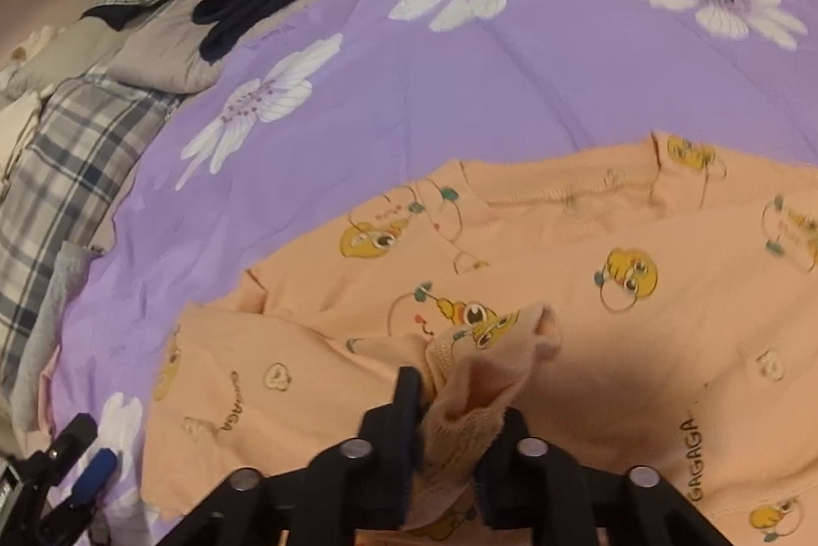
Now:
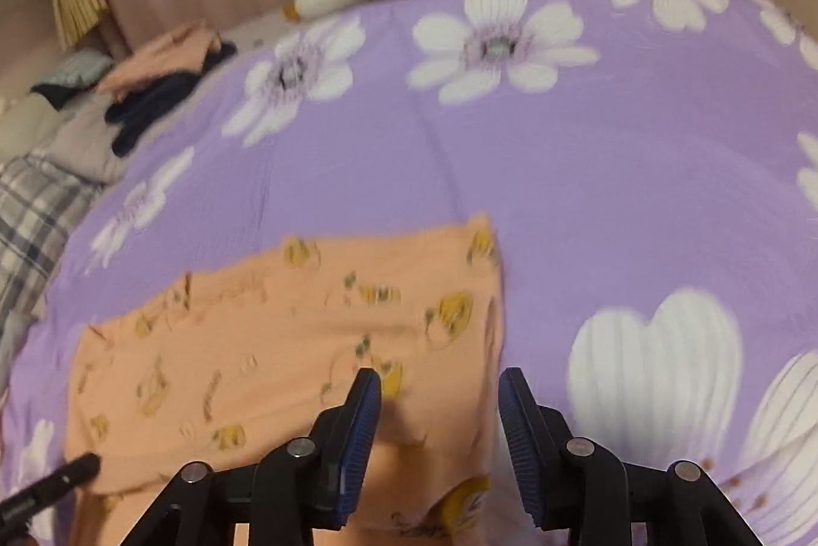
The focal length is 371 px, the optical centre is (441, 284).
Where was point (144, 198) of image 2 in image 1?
[269, 91]
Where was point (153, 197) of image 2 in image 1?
[286, 87]
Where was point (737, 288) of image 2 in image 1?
out of view
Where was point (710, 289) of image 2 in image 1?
out of view
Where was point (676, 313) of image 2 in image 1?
out of view
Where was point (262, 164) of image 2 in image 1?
[497, 46]
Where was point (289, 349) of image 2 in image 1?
[749, 279]
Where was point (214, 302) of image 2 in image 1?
[555, 203]
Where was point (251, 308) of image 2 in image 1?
[654, 218]
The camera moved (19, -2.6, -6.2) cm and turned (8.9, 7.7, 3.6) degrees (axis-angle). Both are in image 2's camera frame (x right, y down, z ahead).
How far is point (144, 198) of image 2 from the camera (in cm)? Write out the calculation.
Same point in image 1: (269, 91)
Lens distortion: too large to triangulate
Depth ≈ 43.1 cm
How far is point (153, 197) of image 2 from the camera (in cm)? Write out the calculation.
Same point in image 1: (286, 87)
Lens distortion: too large to triangulate
Depth ≈ 41.9 cm
